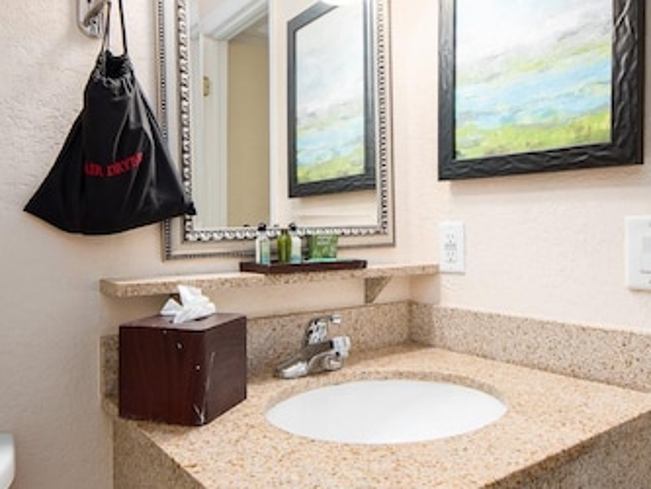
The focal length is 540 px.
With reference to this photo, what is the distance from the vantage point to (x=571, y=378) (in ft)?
3.40

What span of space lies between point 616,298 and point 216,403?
2.37 feet

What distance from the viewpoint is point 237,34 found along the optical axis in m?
1.06

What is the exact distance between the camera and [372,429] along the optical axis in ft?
3.40

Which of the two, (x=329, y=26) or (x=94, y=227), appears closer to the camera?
(x=94, y=227)

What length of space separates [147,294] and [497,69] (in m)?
0.82

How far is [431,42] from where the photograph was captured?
1.27m

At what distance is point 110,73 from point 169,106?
0.13 meters

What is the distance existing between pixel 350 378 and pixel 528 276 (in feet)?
1.36

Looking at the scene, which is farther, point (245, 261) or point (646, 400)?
point (245, 261)

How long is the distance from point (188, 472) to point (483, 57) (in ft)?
3.17

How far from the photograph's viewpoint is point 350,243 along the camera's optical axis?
1263 mm

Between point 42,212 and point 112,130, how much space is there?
174 millimetres

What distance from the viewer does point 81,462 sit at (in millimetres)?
916

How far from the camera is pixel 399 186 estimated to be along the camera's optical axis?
136cm

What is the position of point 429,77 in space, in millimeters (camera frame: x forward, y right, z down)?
(1284, 245, -406)

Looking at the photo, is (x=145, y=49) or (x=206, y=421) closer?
(x=206, y=421)

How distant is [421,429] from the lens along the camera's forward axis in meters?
1.04

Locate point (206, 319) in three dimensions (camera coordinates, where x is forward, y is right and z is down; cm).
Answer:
(84, -19, 12)

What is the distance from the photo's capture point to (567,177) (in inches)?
41.5

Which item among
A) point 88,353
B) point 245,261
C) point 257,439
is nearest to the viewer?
point 257,439

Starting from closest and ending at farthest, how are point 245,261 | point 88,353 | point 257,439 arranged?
point 257,439, point 88,353, point 245,261

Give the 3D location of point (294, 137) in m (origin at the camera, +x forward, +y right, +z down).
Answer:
(1.17, -0.07, -0.24)
